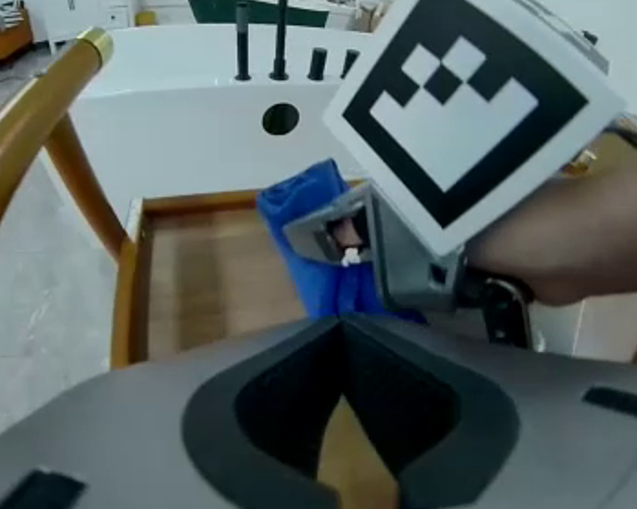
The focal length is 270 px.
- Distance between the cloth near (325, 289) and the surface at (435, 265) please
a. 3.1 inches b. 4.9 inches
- a. 3.1 inches
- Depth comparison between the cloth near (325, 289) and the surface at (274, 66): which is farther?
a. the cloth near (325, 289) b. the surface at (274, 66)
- b. the surface at (274, 66)
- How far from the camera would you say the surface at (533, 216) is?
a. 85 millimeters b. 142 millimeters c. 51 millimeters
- a. 85 millimeters
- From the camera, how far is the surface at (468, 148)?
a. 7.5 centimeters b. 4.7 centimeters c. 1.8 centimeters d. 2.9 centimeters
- a. 7.5 centimeters
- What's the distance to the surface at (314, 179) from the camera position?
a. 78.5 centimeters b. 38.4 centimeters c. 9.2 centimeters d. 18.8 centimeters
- d. 18.8 centimeters
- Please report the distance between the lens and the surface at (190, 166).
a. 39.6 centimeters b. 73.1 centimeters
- b. 73.1 centimeters
